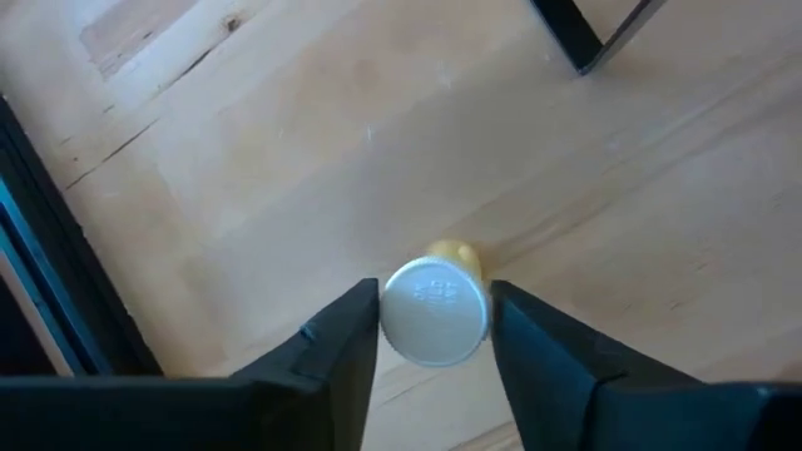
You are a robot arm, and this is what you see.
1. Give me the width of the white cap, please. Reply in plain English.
25 mm or so.
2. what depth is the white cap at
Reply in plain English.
Approximately 95 mm.
